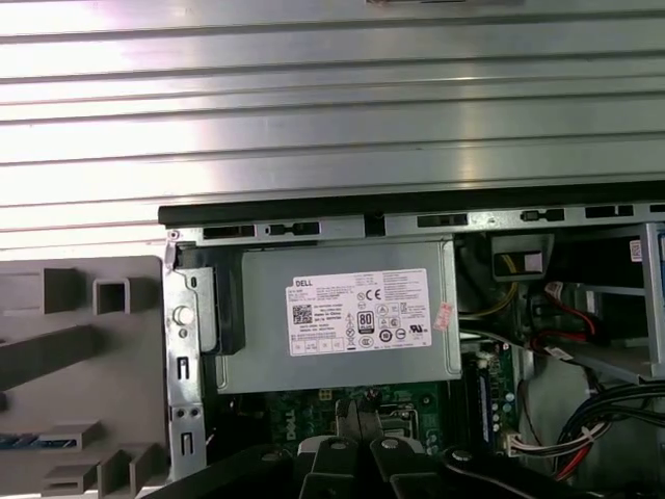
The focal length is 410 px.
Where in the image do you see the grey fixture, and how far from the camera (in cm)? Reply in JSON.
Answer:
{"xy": [73, 406], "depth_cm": 36.7}

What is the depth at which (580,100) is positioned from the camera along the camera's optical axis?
0.392 meters

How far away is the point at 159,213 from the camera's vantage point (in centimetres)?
20.8

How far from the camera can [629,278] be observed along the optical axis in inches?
9.67

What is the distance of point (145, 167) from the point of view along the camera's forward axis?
15.03 inches

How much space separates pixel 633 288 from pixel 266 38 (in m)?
0.360

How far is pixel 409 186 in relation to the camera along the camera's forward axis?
386 mm

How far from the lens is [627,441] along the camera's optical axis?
0.386 meters

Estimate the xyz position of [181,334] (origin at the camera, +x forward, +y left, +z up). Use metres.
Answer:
(0.209, 0.076, -0.040)

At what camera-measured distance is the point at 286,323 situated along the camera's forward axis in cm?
22.3

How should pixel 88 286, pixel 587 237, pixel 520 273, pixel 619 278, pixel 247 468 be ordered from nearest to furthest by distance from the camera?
pixel 247 468 < pixel 520 273 < pixel 619 278 < pixel 587 237 < pixel 88 286

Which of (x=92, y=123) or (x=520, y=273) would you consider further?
(x=92, y=123)

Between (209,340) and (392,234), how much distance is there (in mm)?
109

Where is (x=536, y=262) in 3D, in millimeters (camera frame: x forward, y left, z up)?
(230, -116, -4)

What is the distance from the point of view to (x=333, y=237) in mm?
215

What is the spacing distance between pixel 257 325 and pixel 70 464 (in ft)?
0.919

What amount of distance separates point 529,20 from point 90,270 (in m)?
0.476
